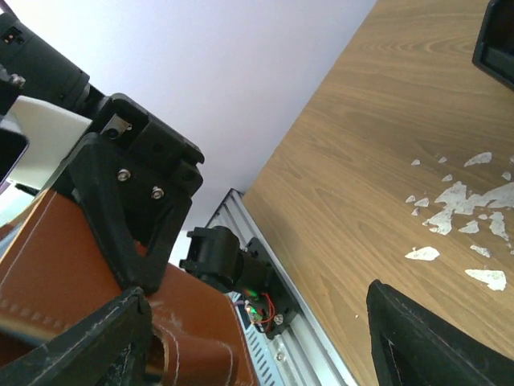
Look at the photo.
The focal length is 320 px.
need to line up on the brown wallet located at (56,277), how much each way left by 0.065 m, then up by 0.004 m
How far ahead along the tool axis is the brown wallet located at (56,277) from the TCP? 0.006 m
